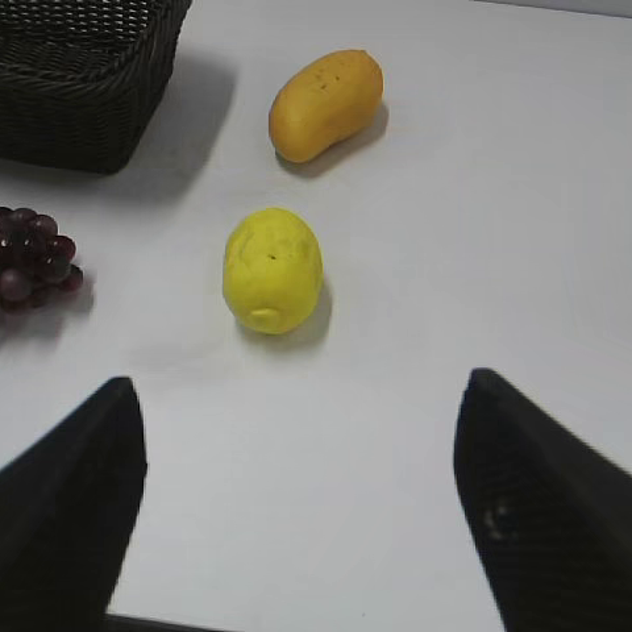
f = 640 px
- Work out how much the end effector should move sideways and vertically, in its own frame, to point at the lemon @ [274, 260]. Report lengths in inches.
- 0.5 in to the left, then 2.1 in down
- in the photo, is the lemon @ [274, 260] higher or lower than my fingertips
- higher
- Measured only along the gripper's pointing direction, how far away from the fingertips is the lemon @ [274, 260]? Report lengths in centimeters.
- 22.2 cm
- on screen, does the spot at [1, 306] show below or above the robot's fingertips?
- above
